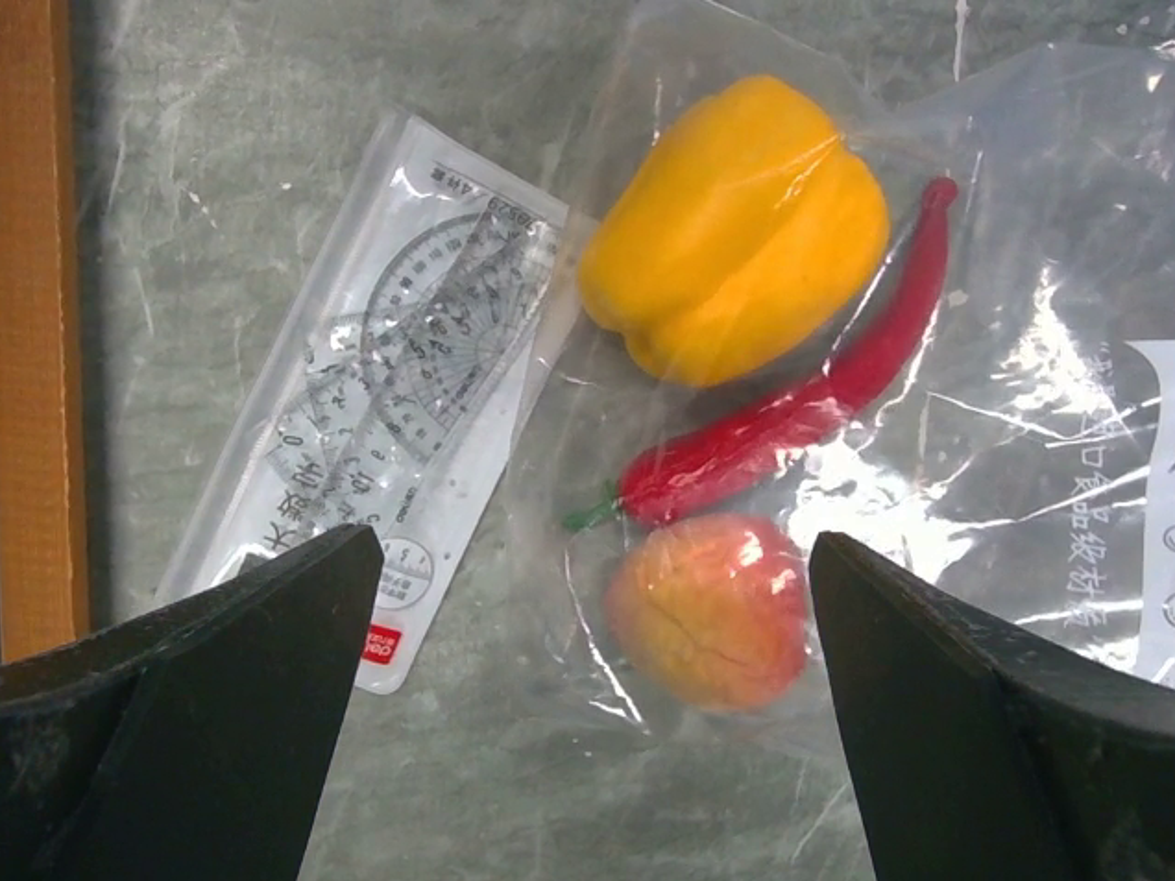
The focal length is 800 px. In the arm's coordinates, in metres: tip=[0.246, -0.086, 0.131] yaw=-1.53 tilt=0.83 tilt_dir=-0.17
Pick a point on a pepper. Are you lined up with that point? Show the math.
Pepper: at (738, 244)
Spot straight below the gripper: (526, 468)
Error right in the picture ~ 0.050 m
Error up in the picture ~ 0.066 m
Picture right, in the arm's axes = (cos(yaw), sin(yaw)) = (cos(-1.53), sin(-1.53)) = (0.041, -0.999)
Picture up, in the arm's axes = (-sin(yaw), cos(yaw)) = (0.999, 0.041)
Move = error right * picture right + error up * picture up = 0.050 * (0.041, -0.999) + 0.066 * (0.999, 0.041) = (0.068, -0.047) m
Goal = tip + move = (0.246, -0.086) + (0.068, -0.047) = (0.314, -0.133) m
Length of the move = sqrt(0.068**2 + (-0.047)**2) = 0.083 m
Lined up (within 0.02 m)? 0.083 >= 0.02, so no
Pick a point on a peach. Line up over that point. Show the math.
Peach: at (704, 599)
Spot straight below the gripper: (526, 468)
Error right in the picture ~ 0.049 m
Error up in the picture ~ -0.035 m
Picture right, in the arm's axes = (cos(yaw), sin(yaw)) = (cos(-1.53), sin(-1.53)) = (0.041, -0.999)
Picture up, in the arm's axes = (-sin(yaw), cos(yaw)) = (0.999, 0.041)
Move = error right * picture right + error up * picture up = 0.049 * (0.041, -0.999) + (-0.035) * (0.999, 0.041) = (-0.033, -0.050) m
Goal = tip + move = (0.246, -0.086) + (-0.033, -0.050) = (0.213, -0.136) m
Length of the move = sqrt((-0.033)**2 + (-0.050)**2) = 0.060 m
Lined up before the move (within 0.02 m)? 0.060 >= 0.02, so no
